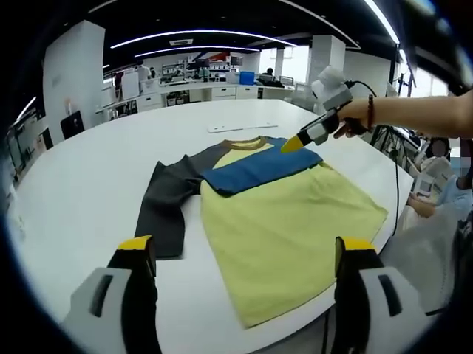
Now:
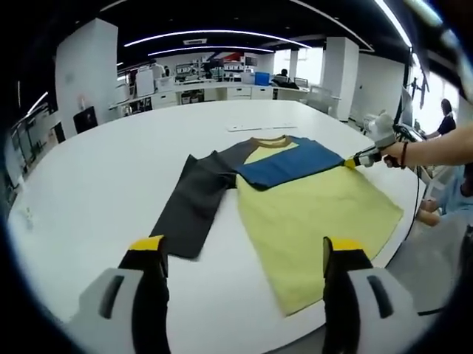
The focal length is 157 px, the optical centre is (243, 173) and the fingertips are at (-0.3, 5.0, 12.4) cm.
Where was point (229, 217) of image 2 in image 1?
[194, 225]
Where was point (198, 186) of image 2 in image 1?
[166, 193]
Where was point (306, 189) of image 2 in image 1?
[277, 194]
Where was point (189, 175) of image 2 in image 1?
[157, 182]
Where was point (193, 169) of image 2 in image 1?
[161, 176]
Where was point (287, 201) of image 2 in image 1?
[255, 206]
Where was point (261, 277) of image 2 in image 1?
[222, 288]
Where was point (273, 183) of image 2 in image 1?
[240, 188]
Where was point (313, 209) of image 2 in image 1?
[284, 214]
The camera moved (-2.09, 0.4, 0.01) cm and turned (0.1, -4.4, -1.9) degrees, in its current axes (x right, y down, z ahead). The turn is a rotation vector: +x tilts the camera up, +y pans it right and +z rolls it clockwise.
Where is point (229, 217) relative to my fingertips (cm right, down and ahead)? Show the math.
Same point in image 1: (194, 225)
Lens distortion: too large to triangulate
Depth by eye ≈ 24.5 cm
Right of the camera = (x − centre x) × depth / focal length = (229 − 243) × 24.5 / 157 = -2.2 cm
Down from the camera = (y − centre y) × depth / focal length = (217 − 173) × 24.5 / 157 = 6.9 cm
Offset = (right, down, depth) − fingertips = (-2.2, 6.9, 24.5) − (-0.3, 5.0, 12.4) = (-1.9, 1.9, 12.1) cm
Between the fingers? no
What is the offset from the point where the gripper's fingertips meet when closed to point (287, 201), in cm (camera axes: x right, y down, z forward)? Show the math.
Same point in image 1: (255, 206)
Lens distortion: too large to triangulate
Depth by eye ≈ 27.1 cm
Right of the camera ≈ 8.0 cm
Down from the camera ≈ 5.0 cm
Offset = (right, down, depth) − fingertips = (8.0, 5.0, 27.1) − (-0.3, 5.0, 12.4) = (8.3, 0.0, 14.7) cm
Between the fingers? no
